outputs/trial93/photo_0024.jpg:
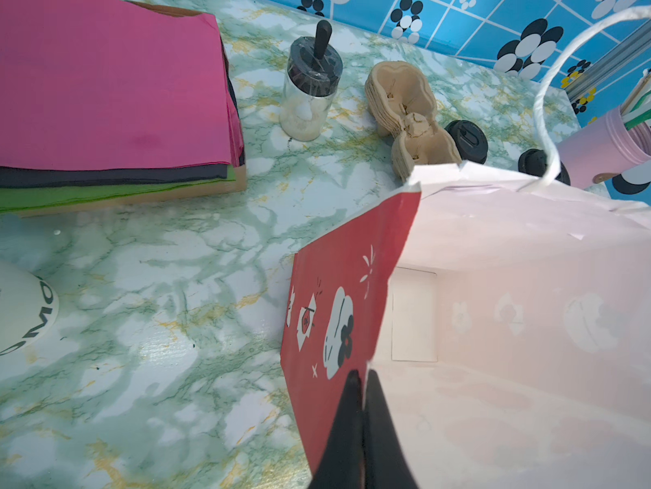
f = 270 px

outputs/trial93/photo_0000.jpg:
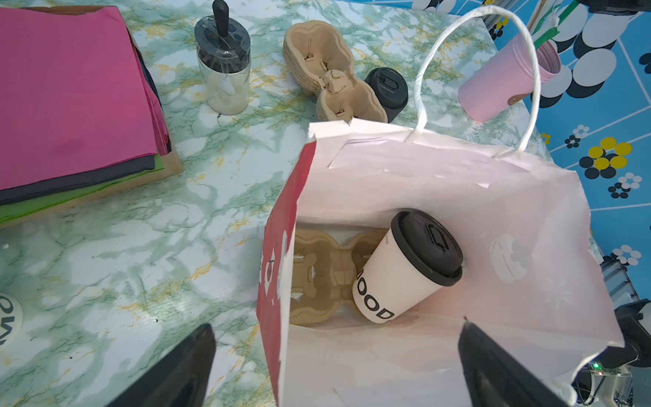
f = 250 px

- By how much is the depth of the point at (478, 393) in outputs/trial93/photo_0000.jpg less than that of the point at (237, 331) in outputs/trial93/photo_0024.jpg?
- 9.3 inches.
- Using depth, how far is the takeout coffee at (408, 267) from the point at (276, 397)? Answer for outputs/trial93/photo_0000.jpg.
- 6.7 inches.
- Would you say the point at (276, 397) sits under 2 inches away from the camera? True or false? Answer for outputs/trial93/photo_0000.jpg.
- False.
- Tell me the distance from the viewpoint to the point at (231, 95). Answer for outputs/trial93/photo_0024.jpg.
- 14.0 inches.
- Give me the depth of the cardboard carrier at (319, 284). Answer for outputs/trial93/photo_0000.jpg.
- 14.0 inches.
